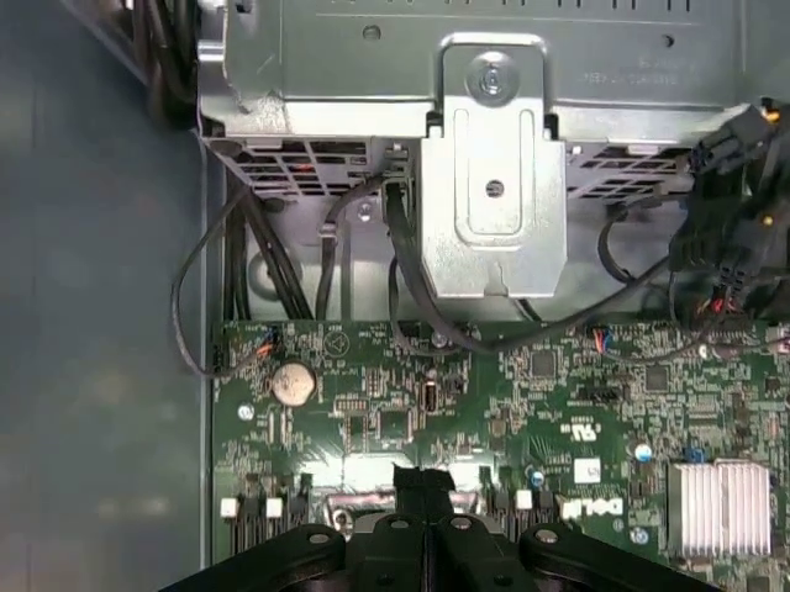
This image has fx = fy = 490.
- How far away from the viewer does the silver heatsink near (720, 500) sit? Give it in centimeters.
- The camera is 24.0 centimeters from the silver heatsink near (720, 500).
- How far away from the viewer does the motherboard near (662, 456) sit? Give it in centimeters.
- The camera is 24.9 centimeters from the motherboard near (662, 456).
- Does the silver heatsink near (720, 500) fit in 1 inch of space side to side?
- No.
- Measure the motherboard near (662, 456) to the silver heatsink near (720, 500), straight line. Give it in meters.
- I'd say 0.032 meters.
